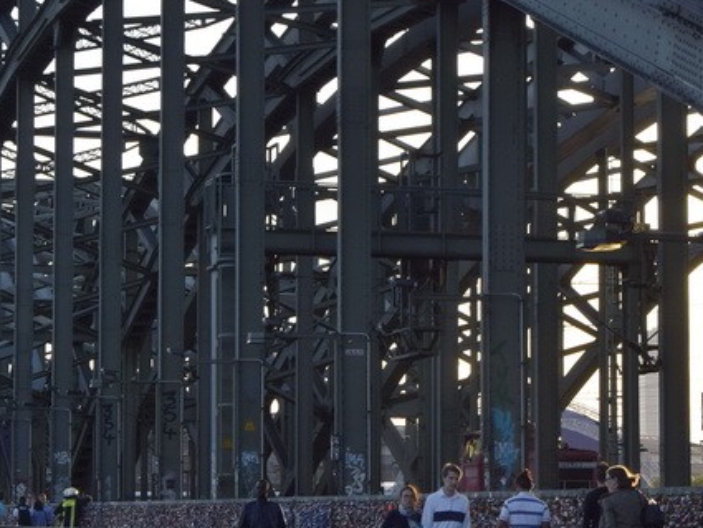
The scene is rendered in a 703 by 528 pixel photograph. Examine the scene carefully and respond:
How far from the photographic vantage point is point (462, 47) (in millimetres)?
39595

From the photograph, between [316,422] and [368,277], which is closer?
[368,277]

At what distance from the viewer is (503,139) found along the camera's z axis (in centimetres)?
2629

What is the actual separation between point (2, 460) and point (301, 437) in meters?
25.0

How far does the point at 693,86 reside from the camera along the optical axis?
18.0m

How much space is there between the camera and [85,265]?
6428 cm

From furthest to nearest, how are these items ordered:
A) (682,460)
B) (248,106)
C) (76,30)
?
(76,30) > (248,106) > (682,460)

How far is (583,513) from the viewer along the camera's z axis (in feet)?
61.5

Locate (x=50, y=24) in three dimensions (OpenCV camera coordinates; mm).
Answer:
(-5873, -4688, 46235)

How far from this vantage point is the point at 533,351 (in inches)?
1147

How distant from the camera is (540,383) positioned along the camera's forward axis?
27739 millimetres

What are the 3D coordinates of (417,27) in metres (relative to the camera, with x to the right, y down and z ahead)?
(1.13, -4.04, 39.88)

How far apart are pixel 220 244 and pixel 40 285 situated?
39657mm

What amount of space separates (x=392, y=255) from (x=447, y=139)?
3.24 meters

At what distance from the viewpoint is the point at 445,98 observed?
34.1 meters

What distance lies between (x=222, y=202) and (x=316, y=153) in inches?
499

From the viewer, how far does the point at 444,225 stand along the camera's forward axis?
1282 inches

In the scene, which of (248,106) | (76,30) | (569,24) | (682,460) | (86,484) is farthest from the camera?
(86,484)

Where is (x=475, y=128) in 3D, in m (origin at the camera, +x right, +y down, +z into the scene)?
(2.24, -2.45, 42.10)

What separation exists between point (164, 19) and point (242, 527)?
14.7m

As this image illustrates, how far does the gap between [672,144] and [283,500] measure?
6697 mm

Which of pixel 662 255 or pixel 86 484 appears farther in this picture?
pixel 86 484

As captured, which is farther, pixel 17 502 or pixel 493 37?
pixel 17 502
